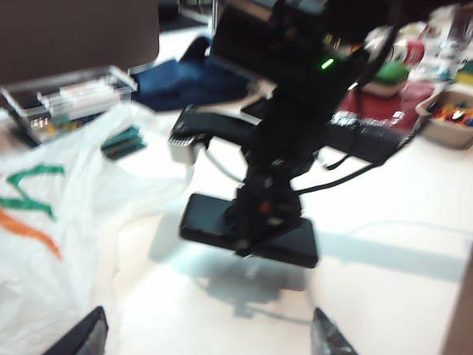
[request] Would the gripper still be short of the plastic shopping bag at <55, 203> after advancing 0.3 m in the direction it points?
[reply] No.
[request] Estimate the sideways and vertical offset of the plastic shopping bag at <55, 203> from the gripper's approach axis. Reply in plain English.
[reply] You'd move 0.122 m to the left and 0.062 m down.
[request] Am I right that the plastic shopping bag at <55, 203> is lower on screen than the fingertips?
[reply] No.
